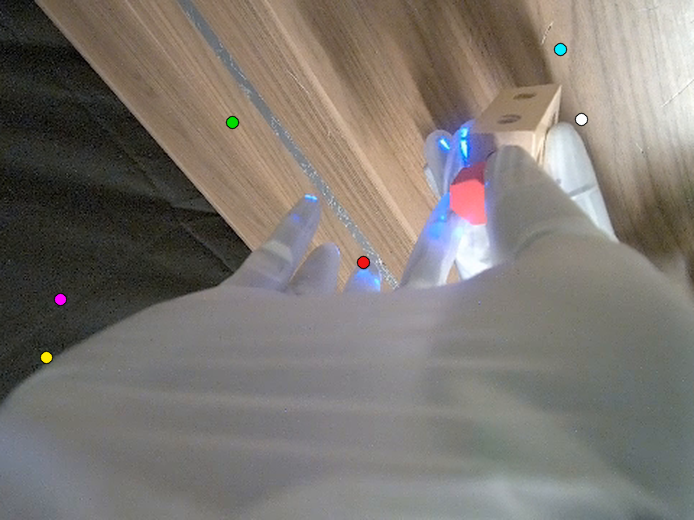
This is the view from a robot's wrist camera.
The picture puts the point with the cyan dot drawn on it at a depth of 8.8 inches.
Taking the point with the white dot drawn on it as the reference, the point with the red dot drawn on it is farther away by 9.2 inches.
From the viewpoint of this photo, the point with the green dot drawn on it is 17.2 inches away.
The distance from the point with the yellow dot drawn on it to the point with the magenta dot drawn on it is 2.7 inches.
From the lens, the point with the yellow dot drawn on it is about 16.9 inches away.
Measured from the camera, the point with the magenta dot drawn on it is 17.6 inches away.
